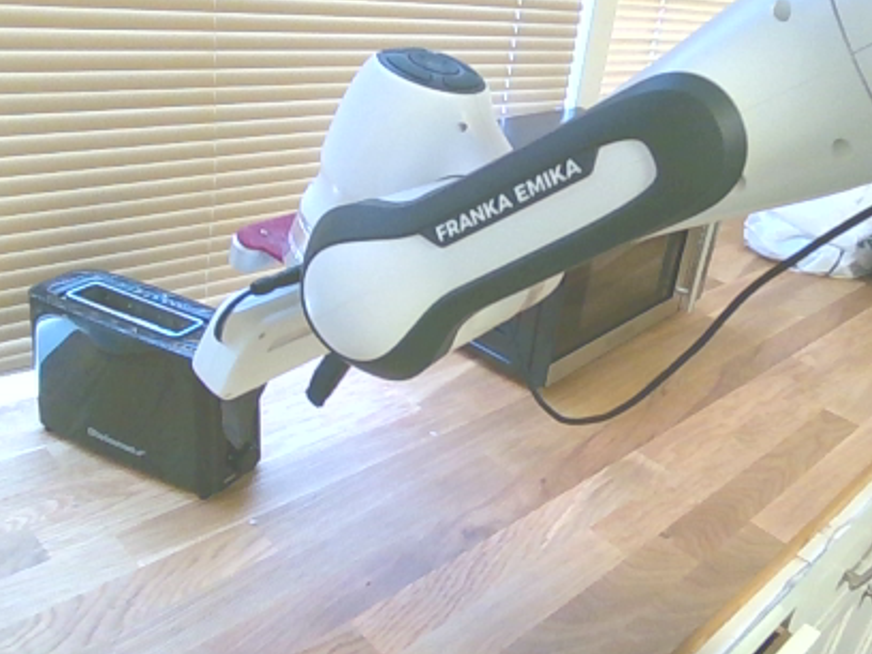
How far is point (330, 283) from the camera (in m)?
0.440
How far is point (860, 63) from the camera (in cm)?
35.3
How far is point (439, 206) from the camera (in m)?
0.411
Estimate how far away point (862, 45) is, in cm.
33.9
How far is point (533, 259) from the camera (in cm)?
39.5
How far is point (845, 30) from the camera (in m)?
0.352
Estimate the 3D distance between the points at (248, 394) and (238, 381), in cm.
4.5
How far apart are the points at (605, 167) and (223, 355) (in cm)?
31.6
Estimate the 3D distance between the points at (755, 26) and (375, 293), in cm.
21.8
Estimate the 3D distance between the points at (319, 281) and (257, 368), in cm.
17.3
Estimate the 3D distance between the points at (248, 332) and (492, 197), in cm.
23.5
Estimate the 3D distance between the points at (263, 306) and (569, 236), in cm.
26.2
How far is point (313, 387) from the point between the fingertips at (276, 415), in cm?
4.1
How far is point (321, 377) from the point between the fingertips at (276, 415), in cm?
4.8
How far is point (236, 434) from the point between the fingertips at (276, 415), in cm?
5.2
